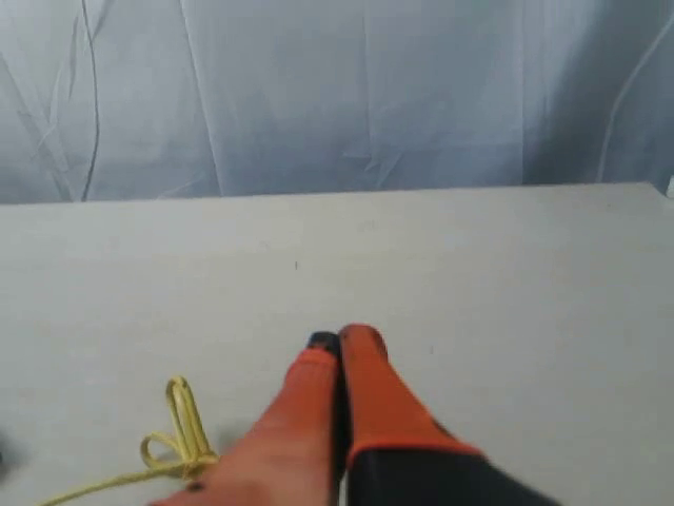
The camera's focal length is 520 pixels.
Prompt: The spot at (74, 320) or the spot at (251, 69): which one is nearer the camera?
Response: spot at (74, 320)

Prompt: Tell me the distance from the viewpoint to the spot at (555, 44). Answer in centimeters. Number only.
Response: 71.1

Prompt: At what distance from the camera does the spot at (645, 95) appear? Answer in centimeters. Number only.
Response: 73.2

